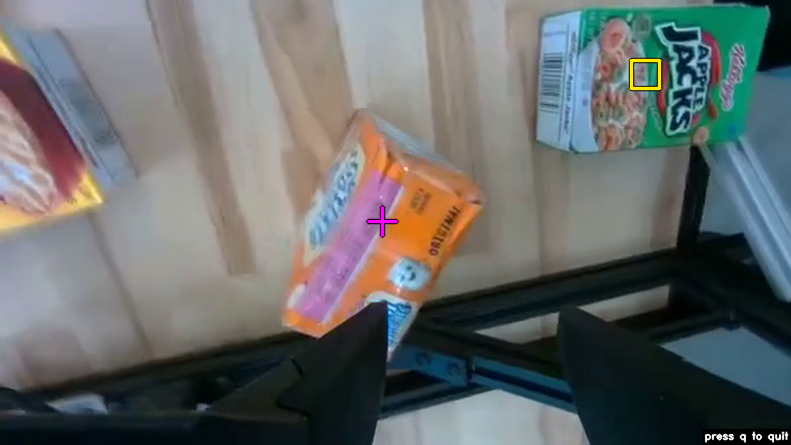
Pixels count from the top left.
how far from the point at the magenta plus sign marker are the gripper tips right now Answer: Approximately 46mm.
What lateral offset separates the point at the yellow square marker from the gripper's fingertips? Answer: Estimate: 102mm right.
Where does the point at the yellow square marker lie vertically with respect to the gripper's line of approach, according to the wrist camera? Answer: 63mm up in the tool frame.
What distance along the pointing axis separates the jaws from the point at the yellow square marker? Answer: 153mm forward.
